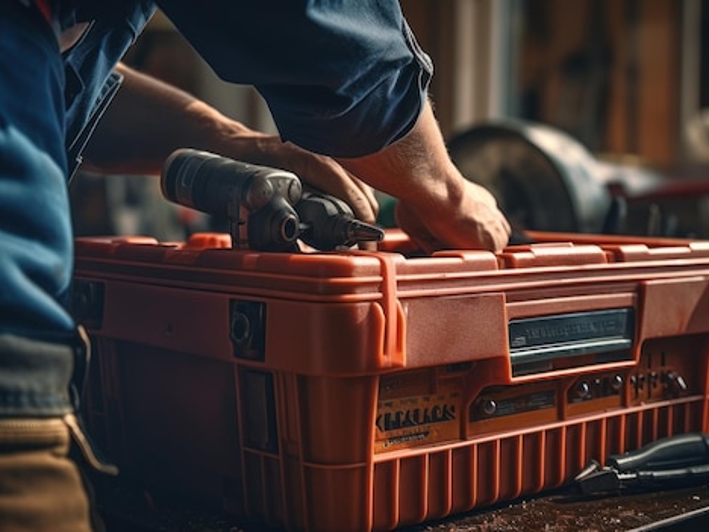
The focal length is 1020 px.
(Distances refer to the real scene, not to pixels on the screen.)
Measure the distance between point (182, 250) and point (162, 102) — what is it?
0.28 metres

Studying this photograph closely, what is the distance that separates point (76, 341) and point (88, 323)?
0.35 metres

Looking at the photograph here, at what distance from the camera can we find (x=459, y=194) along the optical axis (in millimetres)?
1009

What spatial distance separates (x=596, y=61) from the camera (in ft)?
13.6

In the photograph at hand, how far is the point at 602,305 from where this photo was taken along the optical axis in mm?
973

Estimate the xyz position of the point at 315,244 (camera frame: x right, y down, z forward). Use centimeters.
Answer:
(-3, -2, 92)

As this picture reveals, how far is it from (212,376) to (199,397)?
3 cm

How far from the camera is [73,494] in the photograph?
0.68 metres

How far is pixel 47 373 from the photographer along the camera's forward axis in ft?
2.17

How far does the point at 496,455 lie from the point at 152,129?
1.70 feet

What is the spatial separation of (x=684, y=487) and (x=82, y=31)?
2.30 ft

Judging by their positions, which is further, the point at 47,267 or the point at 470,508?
the point at 470,508

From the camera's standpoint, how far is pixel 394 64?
79 centimetres

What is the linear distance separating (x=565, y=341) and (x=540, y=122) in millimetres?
3394

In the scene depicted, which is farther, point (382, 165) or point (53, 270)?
point (382, 165)

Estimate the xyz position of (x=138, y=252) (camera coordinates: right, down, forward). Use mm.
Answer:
(-204, -13, 961)

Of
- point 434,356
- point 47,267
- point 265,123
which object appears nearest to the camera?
point 47,267

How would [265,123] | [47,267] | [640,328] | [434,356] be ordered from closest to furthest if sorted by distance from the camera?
[47,267], [434,356], [640,328], [265,123]

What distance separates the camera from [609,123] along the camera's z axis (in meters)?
4.14

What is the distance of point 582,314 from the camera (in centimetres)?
96

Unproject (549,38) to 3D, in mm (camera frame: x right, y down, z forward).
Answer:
(810, -945, 4216)

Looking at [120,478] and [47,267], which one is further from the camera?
[120,478]

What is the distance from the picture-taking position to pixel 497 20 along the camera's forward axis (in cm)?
384
